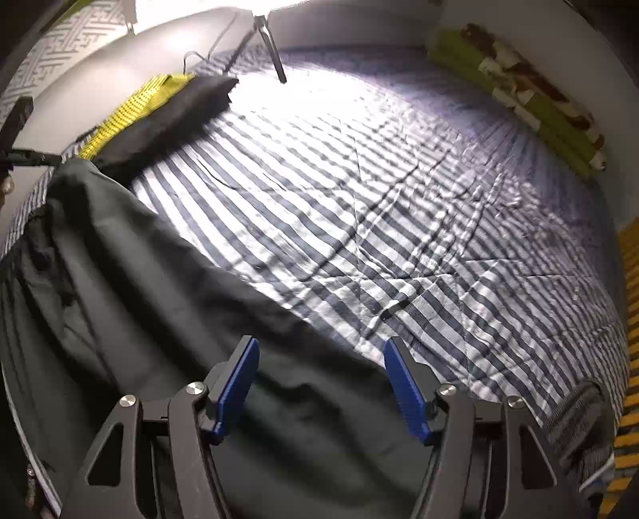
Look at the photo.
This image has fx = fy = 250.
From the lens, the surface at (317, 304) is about 7.7 inches away.
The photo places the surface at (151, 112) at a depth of 10.1 inches.
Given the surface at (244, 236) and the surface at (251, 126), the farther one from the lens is the surface at (251, 126).
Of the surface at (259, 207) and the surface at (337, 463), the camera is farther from the surface at (259, 207).
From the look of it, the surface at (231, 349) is 6.8 inches from the camera.
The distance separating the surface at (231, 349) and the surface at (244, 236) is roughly 4.0 inches.
